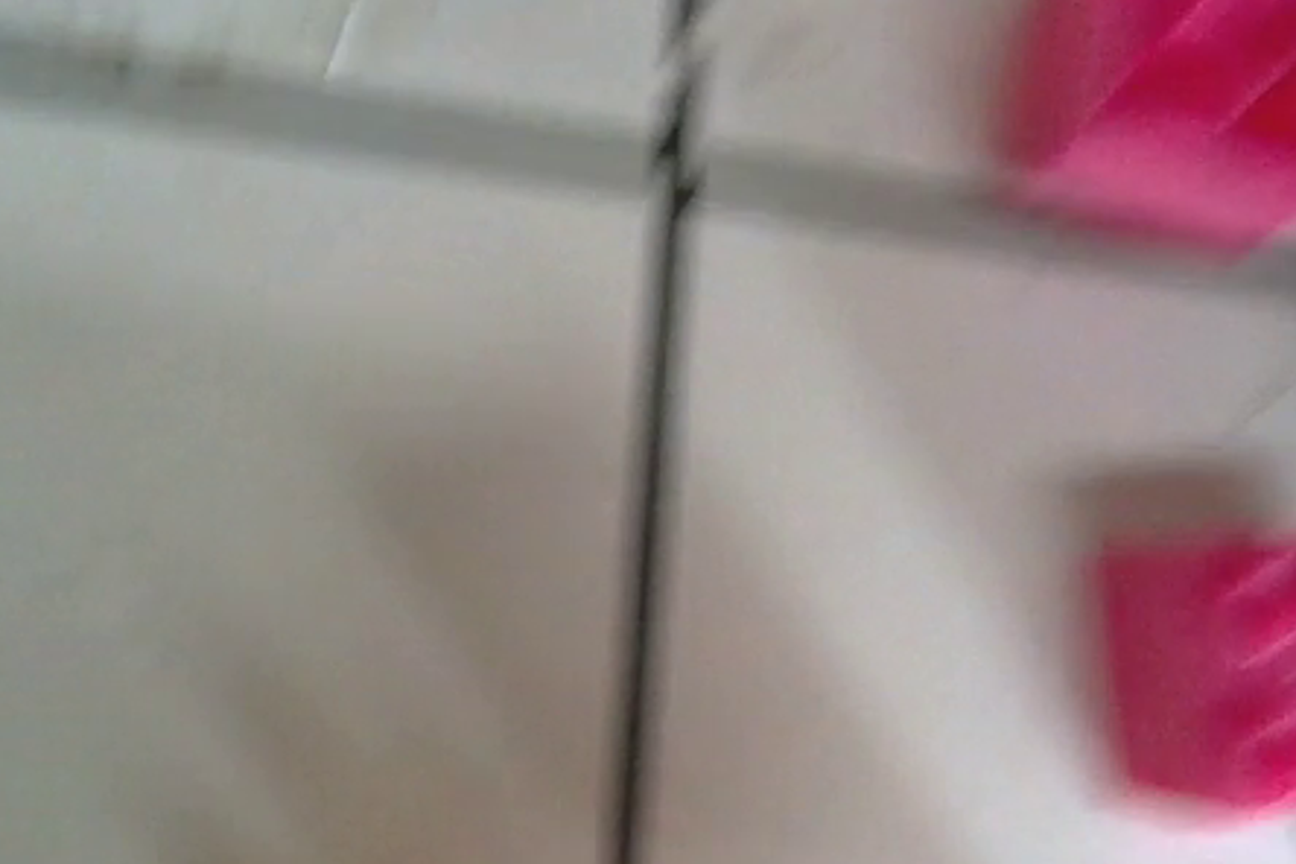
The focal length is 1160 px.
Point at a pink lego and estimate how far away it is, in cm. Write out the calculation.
Pixel: (1274, 687)
Endpoints: (1278, 545), (1295, 807)
Span in pixels = sqrt((1295 - 1278)^2 + (807 - 545)^2) = 263 px
Actual span ≈ 2.9 cm
Depth = focal length * actual span / span in pixels = 1160 * 2.9 / 263 = 12.8 cm
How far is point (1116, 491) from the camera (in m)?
0.150
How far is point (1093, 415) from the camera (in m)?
0.150
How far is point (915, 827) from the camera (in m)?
0.140
